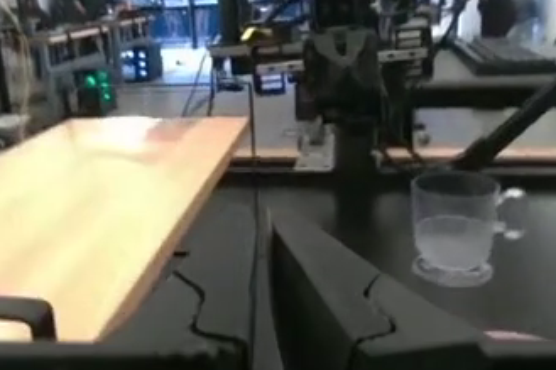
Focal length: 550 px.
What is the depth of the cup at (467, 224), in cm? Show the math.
True span ≈ 10.4 cm
Edge pixels: (467, 173), (467, 286)
Apparent span = 286 − 173 = 113 px
Distance = focal length × true span ÷ apparent span = 550 × 10.4 ÷ 113 = 50.6 cm
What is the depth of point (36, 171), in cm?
42.1
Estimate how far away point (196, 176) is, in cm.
38.2
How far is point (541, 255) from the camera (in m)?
0.526
